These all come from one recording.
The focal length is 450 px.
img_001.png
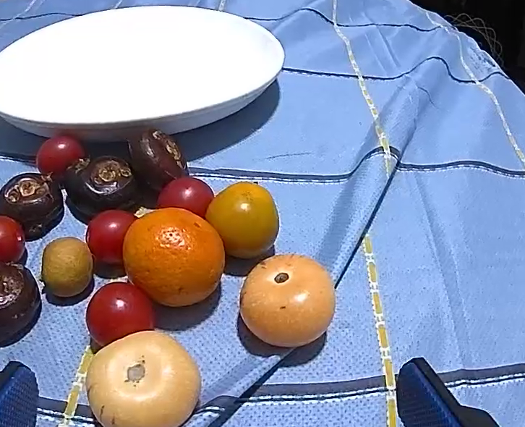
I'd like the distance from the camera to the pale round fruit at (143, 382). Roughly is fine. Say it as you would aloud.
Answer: six inches
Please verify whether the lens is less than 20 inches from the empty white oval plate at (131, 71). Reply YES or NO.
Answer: YES
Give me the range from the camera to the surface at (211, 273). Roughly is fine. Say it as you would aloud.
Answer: seven inches
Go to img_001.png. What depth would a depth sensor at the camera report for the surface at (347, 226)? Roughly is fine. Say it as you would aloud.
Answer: nine inches
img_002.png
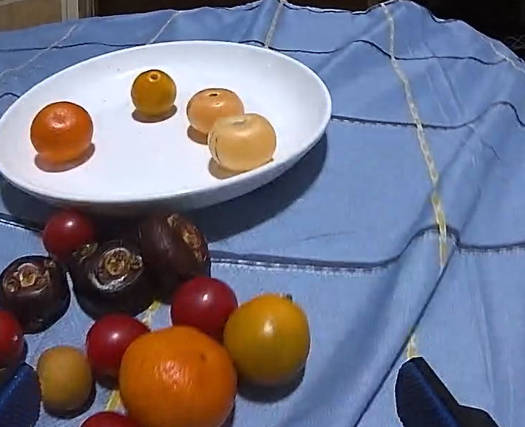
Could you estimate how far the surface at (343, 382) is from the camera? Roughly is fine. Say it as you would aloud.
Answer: seven inches
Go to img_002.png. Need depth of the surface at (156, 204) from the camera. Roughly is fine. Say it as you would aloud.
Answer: nine inches
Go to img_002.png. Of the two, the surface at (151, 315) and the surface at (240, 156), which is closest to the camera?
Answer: the surface at (151, 315)
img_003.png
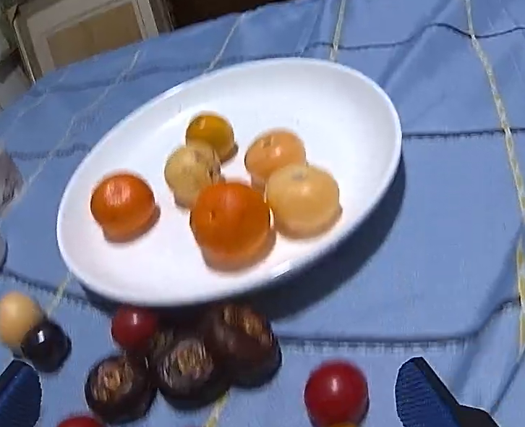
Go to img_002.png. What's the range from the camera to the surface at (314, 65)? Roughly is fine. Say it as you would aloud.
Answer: eighteen inches
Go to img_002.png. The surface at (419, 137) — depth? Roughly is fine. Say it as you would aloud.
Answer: fourteen inches
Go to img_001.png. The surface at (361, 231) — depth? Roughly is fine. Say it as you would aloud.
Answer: nine inches
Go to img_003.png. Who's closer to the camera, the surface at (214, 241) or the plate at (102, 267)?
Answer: the surface at (214, 241)
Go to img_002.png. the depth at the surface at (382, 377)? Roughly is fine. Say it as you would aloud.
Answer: seven inches
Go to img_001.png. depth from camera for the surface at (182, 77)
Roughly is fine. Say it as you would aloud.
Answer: fifteen inches
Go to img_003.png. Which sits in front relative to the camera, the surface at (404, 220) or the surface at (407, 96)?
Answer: the surface at (404, 220)
